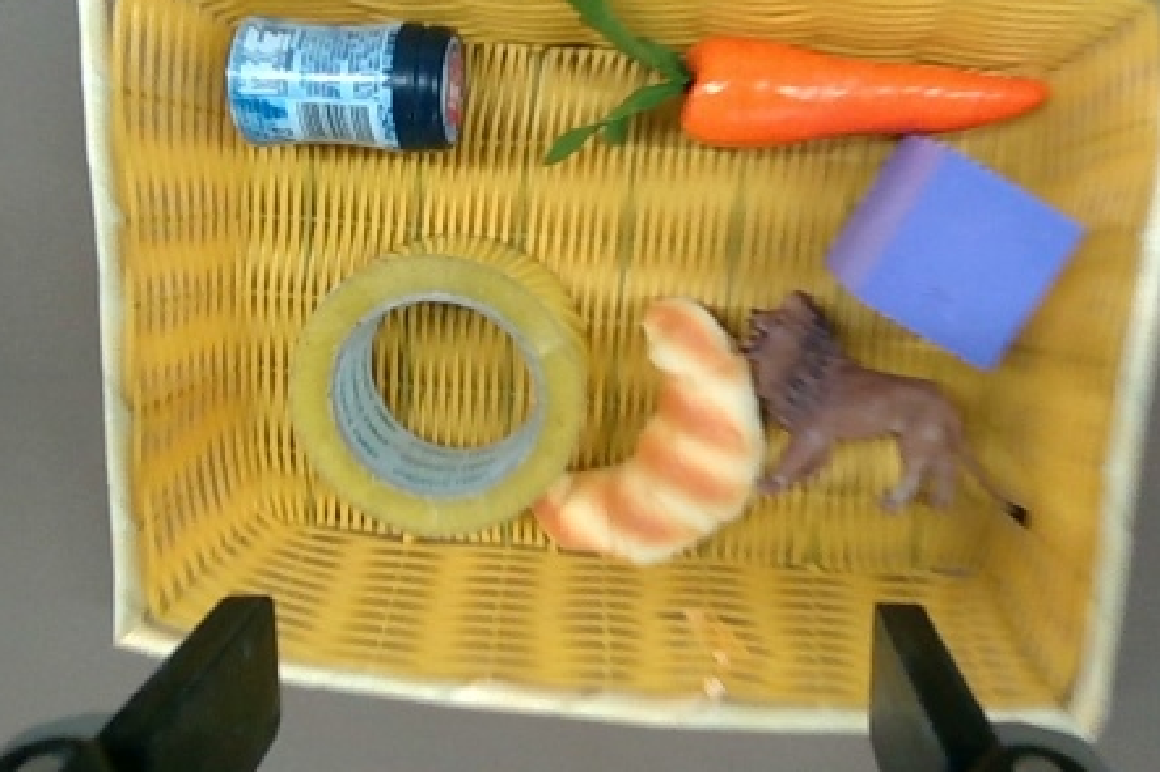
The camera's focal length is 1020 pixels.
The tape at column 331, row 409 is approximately 112mm in width.
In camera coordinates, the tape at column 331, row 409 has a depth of 381mm.
